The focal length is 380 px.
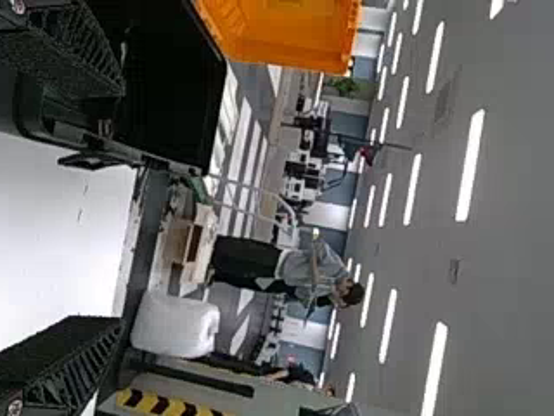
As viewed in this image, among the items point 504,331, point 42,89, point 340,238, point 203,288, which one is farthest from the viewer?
point 340,238

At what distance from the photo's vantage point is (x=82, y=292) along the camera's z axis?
0.543m

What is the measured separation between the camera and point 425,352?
4.689 m

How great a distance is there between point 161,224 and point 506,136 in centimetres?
331.4

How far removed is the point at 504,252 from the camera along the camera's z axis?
3273 mm

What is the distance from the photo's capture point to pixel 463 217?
13.994ft

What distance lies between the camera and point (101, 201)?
55.0cm

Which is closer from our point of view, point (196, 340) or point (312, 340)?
point (196, 340)

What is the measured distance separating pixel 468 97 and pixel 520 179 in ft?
6.762

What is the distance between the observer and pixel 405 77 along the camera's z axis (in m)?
9.078

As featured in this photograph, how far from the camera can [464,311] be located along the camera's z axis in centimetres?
381.0

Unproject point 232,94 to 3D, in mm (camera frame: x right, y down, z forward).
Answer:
(-397, -1016, 3342)

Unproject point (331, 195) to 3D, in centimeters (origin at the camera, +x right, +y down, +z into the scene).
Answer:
(184.5, -44.4, 1289.3)

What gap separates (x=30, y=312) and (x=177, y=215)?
102.50 inches

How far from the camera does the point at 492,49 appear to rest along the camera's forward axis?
4.433 metres

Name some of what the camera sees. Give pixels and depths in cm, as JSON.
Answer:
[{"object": "toolbox", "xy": [167, 85], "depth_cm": 55.5}]

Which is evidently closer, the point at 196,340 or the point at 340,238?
the point at 196,340

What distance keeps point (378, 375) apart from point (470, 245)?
3.619 meters
